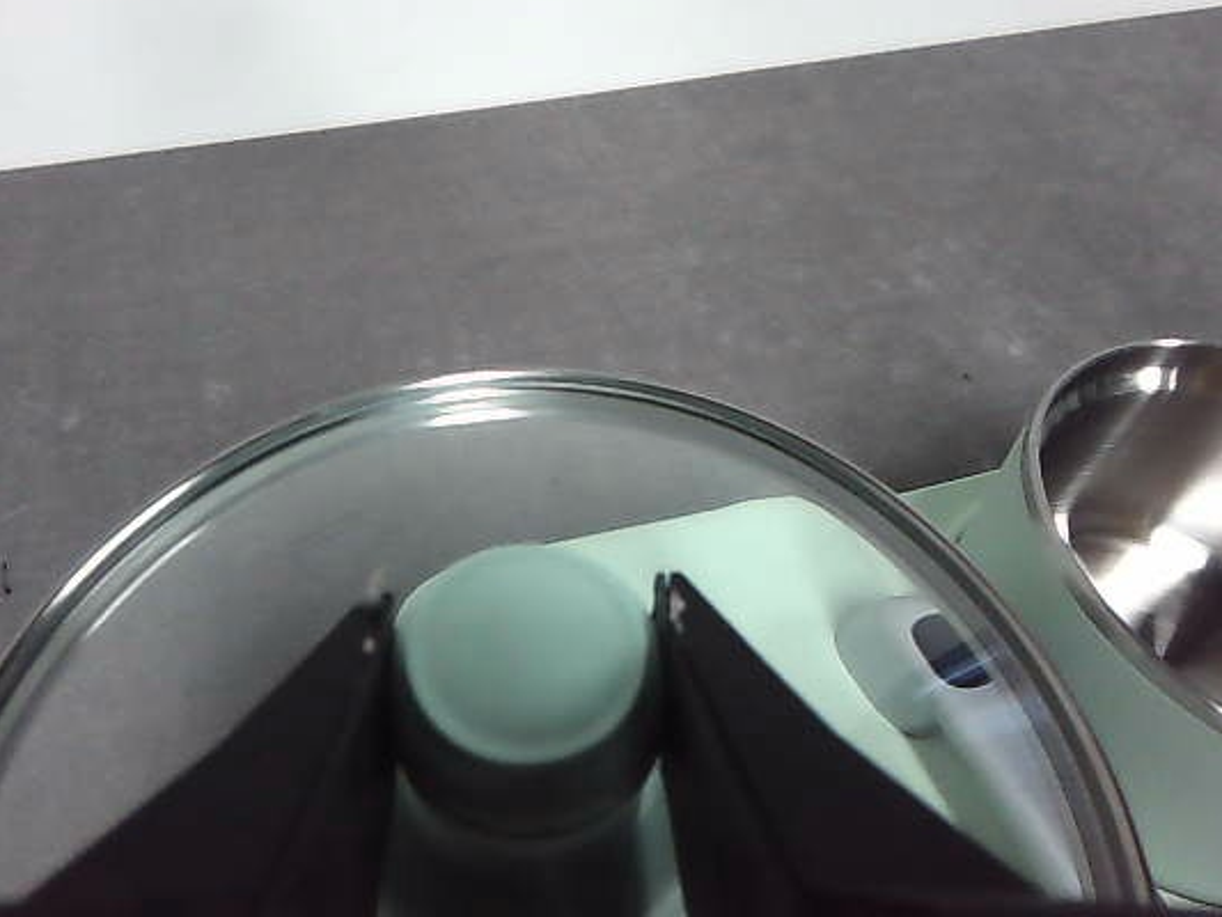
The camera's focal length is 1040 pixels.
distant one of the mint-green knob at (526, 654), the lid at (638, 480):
The lid
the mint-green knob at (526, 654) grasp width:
2.6 cm
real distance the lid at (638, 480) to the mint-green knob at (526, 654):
8.1 cm
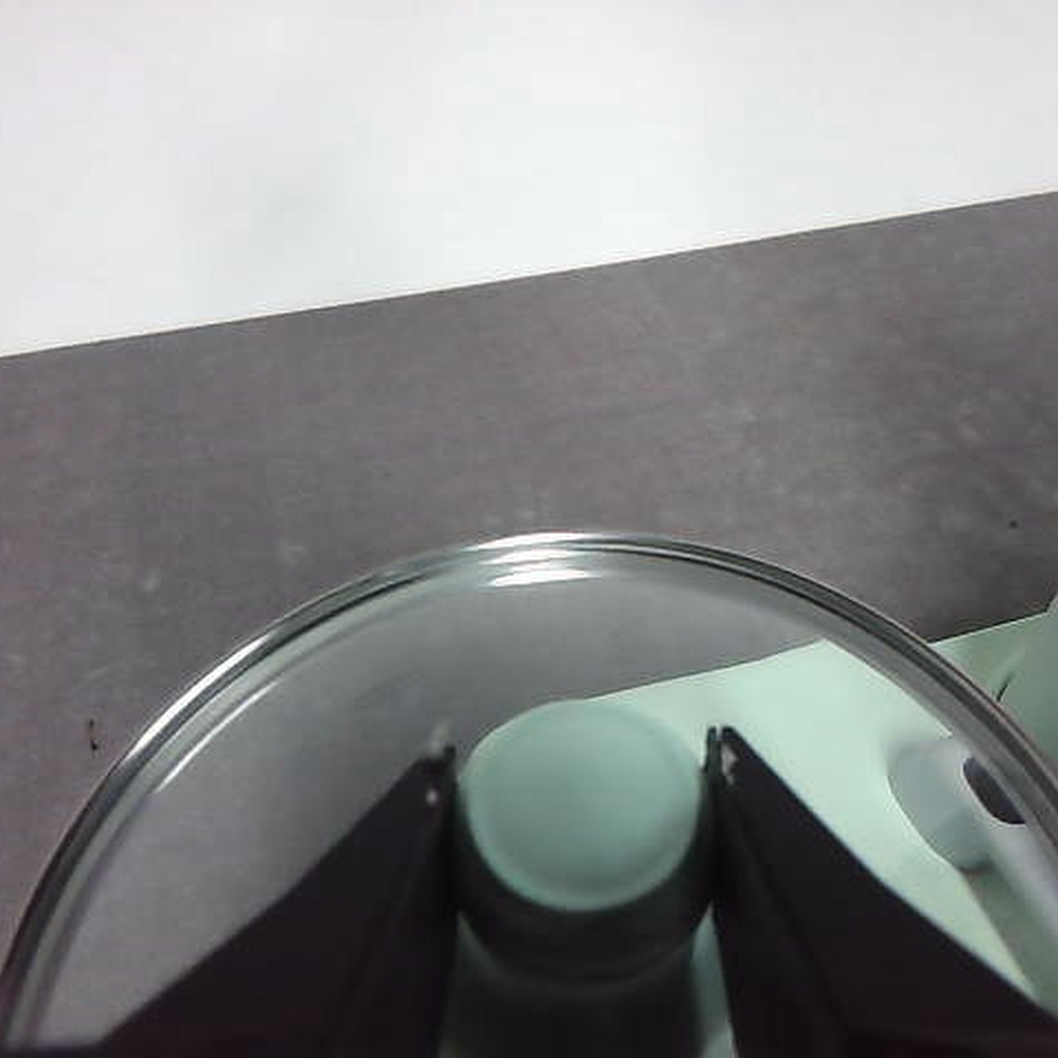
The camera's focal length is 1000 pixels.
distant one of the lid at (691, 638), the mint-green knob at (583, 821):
The lid
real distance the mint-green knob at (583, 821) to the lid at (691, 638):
8.2 cm
